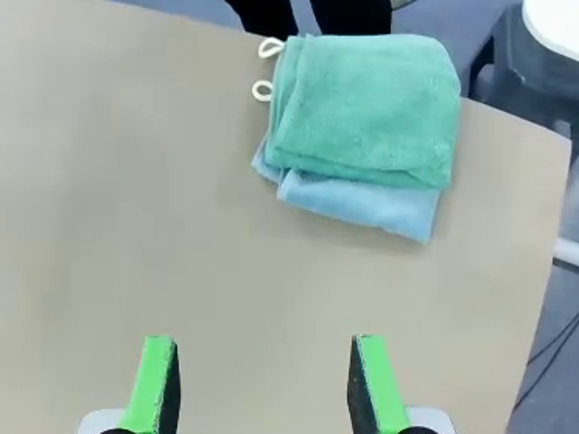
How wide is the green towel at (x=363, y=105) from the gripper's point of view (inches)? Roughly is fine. 7
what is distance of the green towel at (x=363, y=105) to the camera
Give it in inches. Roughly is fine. 21
